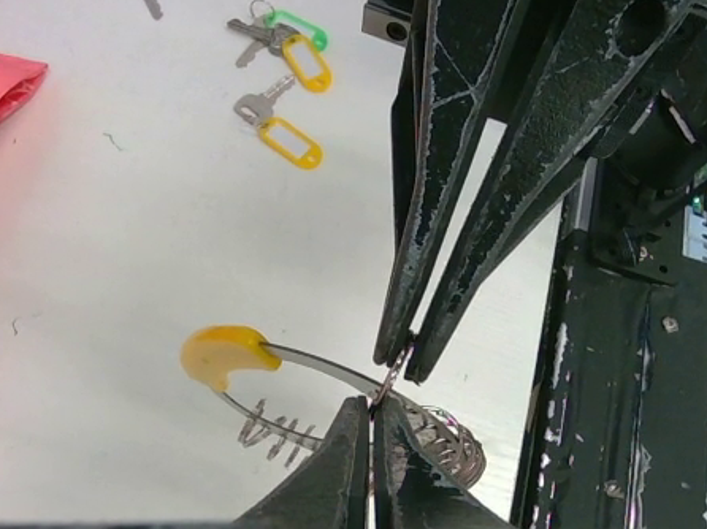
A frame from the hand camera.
left or right from the jaws to the keys at (292,143) ... Left.
the keys at (292,143) approach depth from the jaw tips ... 289 mm.
